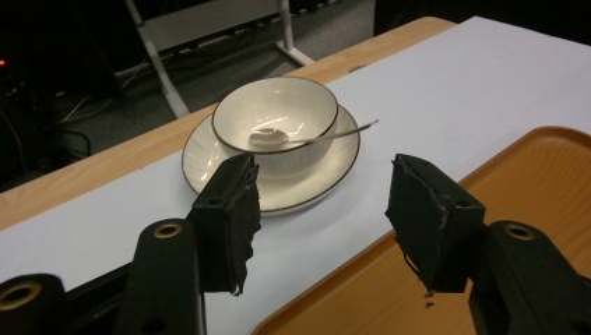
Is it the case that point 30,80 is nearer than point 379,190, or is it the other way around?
point 379,190

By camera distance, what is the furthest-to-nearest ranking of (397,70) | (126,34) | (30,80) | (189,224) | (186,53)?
(186,53) → (126,34) → (30,80) → (397,70) → (189,224)

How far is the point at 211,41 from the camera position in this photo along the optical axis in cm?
207.6

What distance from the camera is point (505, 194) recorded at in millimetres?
267

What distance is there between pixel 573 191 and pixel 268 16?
6.657 ft

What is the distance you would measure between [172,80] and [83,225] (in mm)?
1692

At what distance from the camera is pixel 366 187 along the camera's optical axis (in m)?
0.293

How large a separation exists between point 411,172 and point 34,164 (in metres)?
1.569

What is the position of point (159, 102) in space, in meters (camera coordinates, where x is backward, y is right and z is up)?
(-1.668, -0.751, 0.360)

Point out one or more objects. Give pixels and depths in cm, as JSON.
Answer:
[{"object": "spoon", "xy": [270, 137], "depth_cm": 31.0}, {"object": "white bowl", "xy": [275, 119], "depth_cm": 32.1}]

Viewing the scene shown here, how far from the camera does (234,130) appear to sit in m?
0.294

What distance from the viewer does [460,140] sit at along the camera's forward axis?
1.065 feet

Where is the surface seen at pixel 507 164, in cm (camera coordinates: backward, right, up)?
(-28.9, 20.4, 0.3)

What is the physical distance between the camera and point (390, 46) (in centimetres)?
52.6

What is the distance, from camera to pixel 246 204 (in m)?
0.086

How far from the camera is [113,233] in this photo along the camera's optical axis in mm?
285

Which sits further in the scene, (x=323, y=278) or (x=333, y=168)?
(x=333, y=168)

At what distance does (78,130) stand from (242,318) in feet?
5.745
